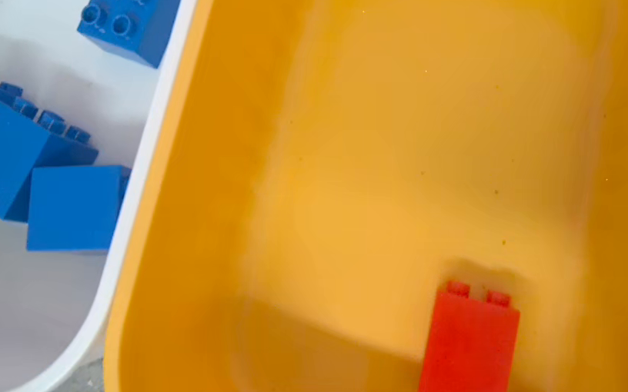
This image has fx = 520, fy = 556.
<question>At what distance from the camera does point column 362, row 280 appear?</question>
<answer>About 217 millimetres.</answer>
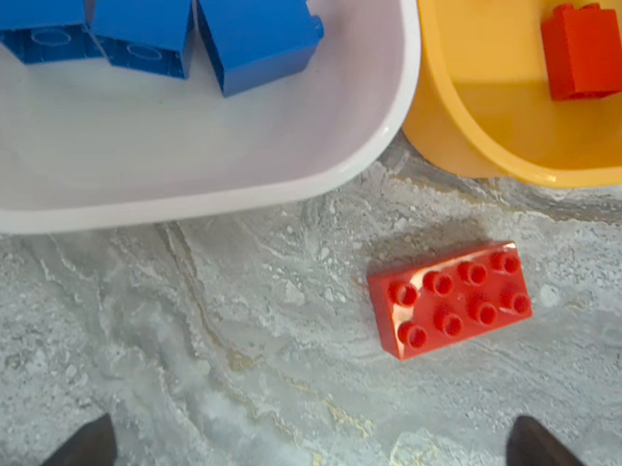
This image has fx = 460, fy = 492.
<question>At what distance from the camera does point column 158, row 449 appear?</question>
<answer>About 191 millimetres.</answer>
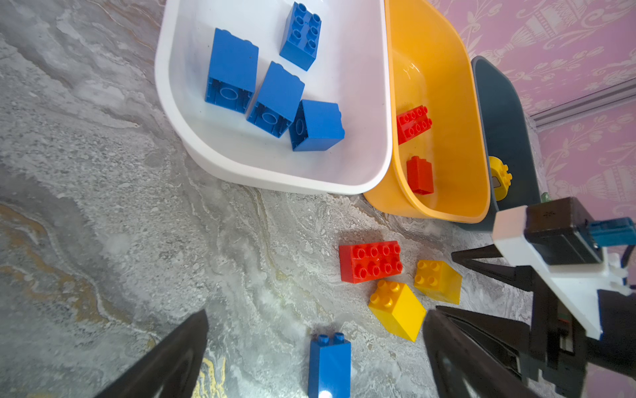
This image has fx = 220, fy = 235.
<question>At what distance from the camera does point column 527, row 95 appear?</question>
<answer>About 589 millimetres.</answer>
